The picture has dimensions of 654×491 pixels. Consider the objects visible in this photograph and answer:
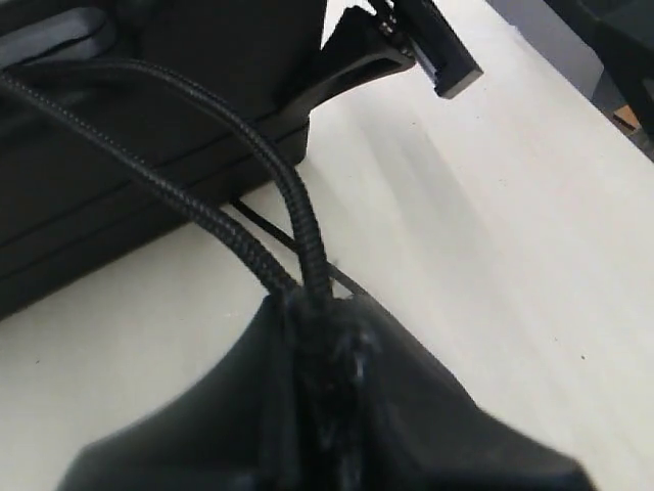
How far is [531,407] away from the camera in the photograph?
262 millimetres

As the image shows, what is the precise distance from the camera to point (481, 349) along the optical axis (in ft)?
0.926

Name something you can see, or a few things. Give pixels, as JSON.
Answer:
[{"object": "cord", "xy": [294, 199]}]

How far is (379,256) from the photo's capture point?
324 millimetres

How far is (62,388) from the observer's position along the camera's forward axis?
0.296 m

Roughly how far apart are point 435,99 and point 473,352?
205mm

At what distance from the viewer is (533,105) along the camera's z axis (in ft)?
1.256

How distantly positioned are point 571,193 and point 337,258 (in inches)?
6.32

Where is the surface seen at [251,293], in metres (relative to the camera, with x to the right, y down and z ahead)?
(-0.046, 0.044, 0.318)

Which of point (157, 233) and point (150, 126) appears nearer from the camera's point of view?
point (150, 126)

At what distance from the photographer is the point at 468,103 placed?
392mm

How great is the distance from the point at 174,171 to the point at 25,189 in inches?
2.97

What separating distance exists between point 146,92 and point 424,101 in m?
0.232

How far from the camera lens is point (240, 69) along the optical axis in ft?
0.845

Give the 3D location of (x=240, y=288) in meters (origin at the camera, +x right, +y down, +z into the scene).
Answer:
(-0.054, 0.042, 0.321)

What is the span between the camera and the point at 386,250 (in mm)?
325
